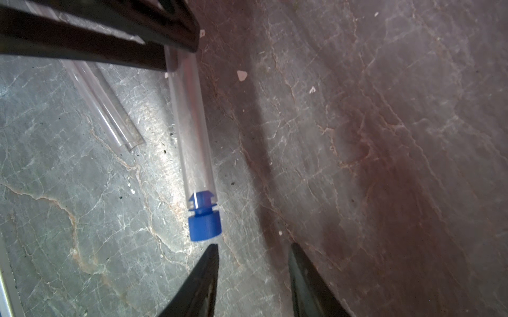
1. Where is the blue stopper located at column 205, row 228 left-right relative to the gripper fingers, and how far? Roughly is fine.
2 cm left or so.
